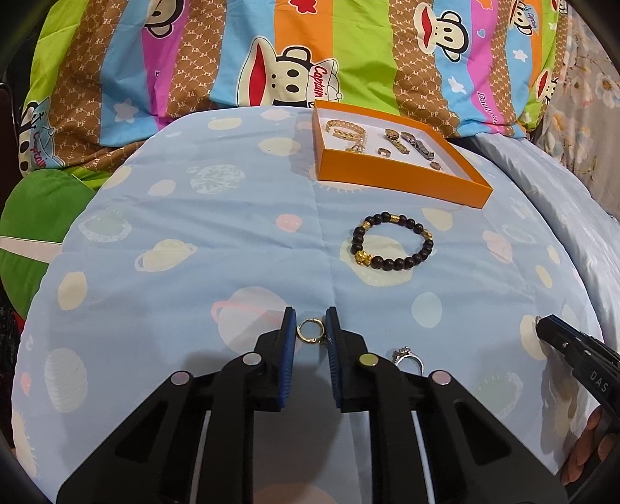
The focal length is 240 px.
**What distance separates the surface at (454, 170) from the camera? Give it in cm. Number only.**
28.4

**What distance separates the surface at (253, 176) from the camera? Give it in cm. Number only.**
21.1

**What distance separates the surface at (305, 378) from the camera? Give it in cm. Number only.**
10.7

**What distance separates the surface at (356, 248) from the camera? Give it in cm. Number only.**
16.3

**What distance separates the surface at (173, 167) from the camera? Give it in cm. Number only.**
21.4

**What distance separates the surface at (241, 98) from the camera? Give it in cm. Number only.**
38.7

